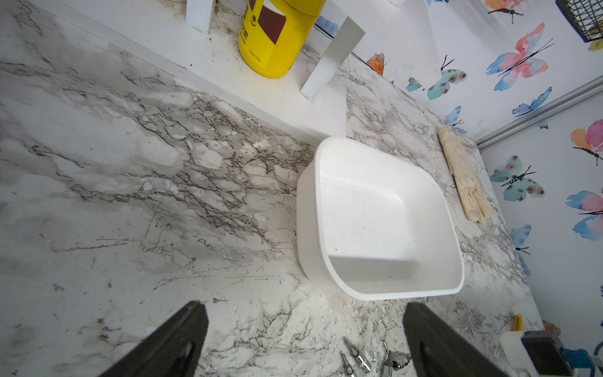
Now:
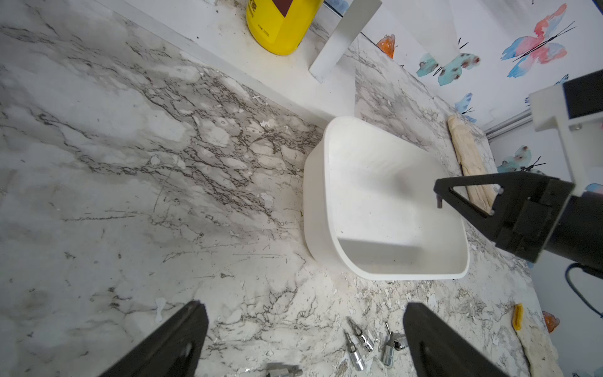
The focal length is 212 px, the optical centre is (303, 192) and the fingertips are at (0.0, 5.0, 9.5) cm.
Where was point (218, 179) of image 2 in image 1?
[211, 202]
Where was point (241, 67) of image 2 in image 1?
[233, 91]
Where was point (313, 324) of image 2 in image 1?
[308, 347]
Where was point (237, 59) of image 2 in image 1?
[229, 84]
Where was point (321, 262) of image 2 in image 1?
[315, 281]
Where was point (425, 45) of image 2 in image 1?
[408, 70]
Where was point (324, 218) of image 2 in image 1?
[316, 236]
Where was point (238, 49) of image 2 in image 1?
[231, 74]
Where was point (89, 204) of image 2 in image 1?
[80, 234]
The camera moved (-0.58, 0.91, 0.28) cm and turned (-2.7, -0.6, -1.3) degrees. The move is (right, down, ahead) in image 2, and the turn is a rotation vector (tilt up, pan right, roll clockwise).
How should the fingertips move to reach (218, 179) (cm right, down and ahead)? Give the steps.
Match in image 1: (211, 202)
Lens distortion: small, but non-square pixels can throw off triangulation
Depth ≈ 20.5 cm
Right of the camera ≈ -8.3 cm
Down from the camera ≈ -1.1 cm
Offset = (right, down, depth) - fingertips = (-8.3, -1.1, 20.5) - (0.0, 5.0, 9.5) = (-8.3, -6.1, 11.0) cm
Between the fingers? no
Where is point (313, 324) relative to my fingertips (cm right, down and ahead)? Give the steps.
Match in image 1: (308, 347)
Lens distortion: small
Corrected for the turn = (308, 347) rotated by (2.7, 0.6, 1.3) degrees = (307, 332)
Disparity in y = 332 - 324 = 8 px, too small to triangulate
Depth ≈ 21.4 cm
Right of the camera ≈ 0.9 cm
Down from the camera ≈ 12.6 cm
Offset = (right, down, depth) - fingertips = (0.9, 12.6, 21.4) - (0.0, 5.0, 9.5) = (0.9, 7.6, 11.9) cm
Between the fingers? no
